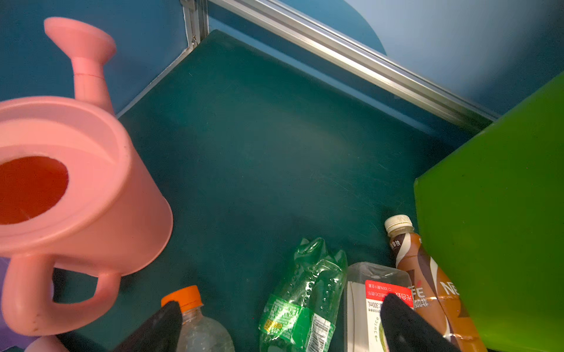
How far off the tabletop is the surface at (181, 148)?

0.0 in

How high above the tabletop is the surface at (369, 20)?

4.2 in

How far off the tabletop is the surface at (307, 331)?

1.5 in

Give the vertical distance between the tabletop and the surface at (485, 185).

3.7 in

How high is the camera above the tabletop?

9.3 in

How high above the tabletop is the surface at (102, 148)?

4.7 in

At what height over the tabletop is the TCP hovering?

5.2 in

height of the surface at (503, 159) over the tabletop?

4.6 in

